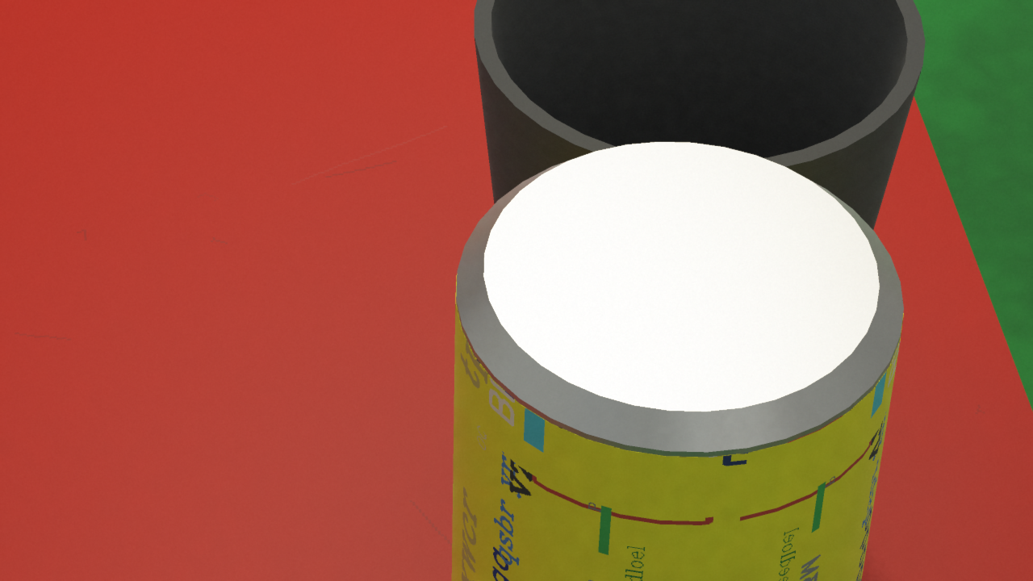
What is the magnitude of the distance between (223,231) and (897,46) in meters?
0.17

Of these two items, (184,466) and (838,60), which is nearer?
(838,60)

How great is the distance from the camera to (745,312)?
1.358 ft

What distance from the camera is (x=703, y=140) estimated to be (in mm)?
543

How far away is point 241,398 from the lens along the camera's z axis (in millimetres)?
569

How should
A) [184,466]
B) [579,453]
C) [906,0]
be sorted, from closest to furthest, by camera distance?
1. [579,453]
2. [906,0]
3. [184,466]

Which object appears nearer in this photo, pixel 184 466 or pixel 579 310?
pixel 579 310

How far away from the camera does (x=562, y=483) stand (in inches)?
16.15

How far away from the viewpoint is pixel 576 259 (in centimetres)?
42.1

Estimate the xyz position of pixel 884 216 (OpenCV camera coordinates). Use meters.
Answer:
(0.079, -0.016, 0.614)

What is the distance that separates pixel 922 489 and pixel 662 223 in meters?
0.15

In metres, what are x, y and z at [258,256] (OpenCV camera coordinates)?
(-0.054, -0.007, 0.600)

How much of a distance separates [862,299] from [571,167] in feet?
0.17

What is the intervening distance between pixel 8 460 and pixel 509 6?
0.14 meters

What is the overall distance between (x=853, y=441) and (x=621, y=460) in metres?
0.04

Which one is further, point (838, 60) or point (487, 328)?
point (838, 60)

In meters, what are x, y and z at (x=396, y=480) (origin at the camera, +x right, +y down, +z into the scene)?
(-0.023, 0.037, 0.554)

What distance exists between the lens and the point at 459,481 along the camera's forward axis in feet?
1.44

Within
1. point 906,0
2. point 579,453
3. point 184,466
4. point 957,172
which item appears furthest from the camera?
point 957,172

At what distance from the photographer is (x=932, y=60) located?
0.65 meters

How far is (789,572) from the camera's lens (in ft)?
1.39

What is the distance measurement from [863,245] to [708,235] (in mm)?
23

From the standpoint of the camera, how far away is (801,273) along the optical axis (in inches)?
16.54
